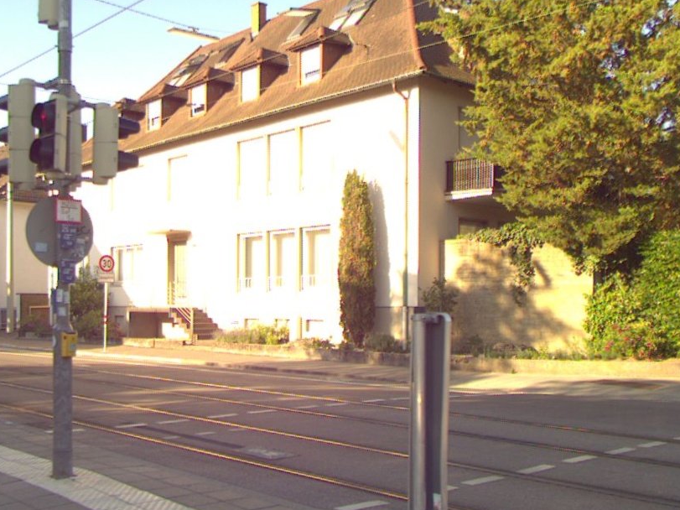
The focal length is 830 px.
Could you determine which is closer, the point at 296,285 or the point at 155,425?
the point at 155,425

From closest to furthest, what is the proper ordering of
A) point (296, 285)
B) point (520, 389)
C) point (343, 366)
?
point (520, 389) → point (343, 366) → point (296, 285)

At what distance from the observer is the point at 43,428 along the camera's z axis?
9246mm

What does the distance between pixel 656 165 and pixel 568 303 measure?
4.07 m

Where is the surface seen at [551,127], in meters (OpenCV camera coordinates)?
(4.23, -2.48, 18.10)

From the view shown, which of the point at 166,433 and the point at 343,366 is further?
the point at 343,366

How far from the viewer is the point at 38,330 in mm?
34837

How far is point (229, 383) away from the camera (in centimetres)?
1512

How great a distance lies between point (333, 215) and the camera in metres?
25.6

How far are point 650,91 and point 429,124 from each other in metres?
7.59

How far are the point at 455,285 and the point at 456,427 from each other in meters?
12.8

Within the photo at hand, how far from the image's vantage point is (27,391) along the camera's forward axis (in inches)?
521

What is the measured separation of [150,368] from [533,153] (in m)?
9.51

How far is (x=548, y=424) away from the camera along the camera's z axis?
10.5m

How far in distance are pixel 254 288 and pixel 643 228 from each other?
12119mm

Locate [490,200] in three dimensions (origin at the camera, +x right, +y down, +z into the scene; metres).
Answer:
(4.37, -1.52, 25.83)

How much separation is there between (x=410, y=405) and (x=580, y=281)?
34.1 ft

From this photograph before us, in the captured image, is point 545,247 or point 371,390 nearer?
point 371,390

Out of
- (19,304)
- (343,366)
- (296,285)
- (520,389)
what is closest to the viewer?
(520,389)

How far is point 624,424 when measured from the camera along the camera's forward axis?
10568 mm

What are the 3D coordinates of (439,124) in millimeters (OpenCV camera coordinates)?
(2678, -3489, 24165)

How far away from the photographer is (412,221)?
23.6 meters

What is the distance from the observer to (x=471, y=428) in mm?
9958
